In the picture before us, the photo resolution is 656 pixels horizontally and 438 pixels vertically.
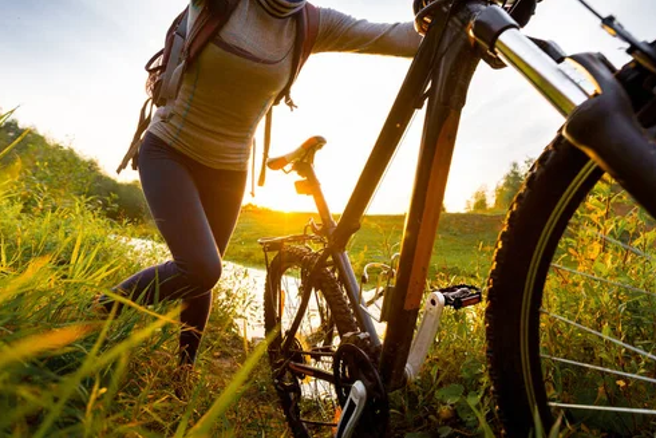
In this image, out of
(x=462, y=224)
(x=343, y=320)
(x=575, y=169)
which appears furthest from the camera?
(x=462, y=224)

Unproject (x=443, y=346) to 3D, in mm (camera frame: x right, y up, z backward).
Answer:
(552, -605, -2054)

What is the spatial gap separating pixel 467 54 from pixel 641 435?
1287 mm

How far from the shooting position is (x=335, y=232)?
1.89m

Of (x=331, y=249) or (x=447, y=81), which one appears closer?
(x=447, y=81)

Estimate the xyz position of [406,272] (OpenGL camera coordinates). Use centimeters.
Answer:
(26, -17, -140)

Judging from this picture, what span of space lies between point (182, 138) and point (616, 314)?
198 cm

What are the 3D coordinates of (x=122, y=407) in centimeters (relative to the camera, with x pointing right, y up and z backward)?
(-49, -45, -105)

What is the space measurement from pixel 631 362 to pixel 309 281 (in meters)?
1.26

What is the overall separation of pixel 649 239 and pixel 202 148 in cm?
197

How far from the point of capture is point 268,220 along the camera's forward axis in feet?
28.9

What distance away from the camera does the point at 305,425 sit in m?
2.13

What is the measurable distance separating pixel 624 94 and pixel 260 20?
175 cm

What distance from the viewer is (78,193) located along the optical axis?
675 centimetres

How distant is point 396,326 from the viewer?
146 cm

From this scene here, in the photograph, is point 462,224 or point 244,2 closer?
point 244,2

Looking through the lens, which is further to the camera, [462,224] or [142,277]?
[462,224]

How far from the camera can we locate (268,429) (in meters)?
1.69

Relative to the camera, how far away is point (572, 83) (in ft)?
2.49

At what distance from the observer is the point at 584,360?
5.35 feet

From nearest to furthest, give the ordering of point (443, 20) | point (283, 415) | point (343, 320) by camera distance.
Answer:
point (443, 20), point (343, 320), point (283, 415)

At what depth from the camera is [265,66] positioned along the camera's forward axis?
2.02 meters

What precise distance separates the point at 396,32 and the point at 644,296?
1577 mm
